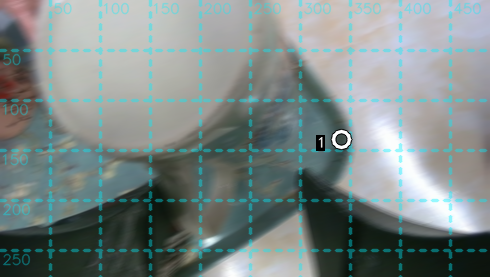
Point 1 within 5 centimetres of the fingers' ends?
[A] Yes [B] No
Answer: B
